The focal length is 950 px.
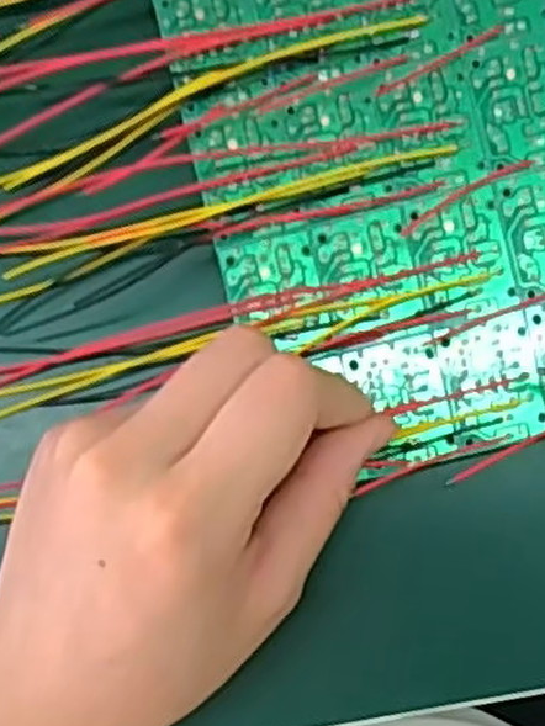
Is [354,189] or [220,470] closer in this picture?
[220,470]

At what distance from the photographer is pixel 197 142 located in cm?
27.0

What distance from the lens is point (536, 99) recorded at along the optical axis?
10.30 inches

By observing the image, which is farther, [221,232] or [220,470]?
[221,232]

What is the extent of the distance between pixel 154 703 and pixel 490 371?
123 millimetres

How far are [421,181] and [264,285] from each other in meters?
0.050

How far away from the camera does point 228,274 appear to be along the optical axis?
266 millimetres

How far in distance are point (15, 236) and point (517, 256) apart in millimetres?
138

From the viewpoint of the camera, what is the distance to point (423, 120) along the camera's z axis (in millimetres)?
265

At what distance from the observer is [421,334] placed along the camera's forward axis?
25.9cm

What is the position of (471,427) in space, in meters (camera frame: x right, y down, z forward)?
(0.054, 0.017, 0.255)

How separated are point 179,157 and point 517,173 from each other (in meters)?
0.091

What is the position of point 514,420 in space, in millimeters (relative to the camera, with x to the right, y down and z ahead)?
(66, 16, 254)

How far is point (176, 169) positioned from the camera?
0.271 meters

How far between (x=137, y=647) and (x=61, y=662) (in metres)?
0.022

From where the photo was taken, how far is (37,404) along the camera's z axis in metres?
0.282

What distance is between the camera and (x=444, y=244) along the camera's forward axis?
10.28 inches

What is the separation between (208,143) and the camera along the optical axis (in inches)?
10.63

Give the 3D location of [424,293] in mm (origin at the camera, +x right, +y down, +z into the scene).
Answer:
(42, -18, 260)

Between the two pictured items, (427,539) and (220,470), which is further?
(427,539)

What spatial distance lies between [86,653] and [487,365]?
127mm
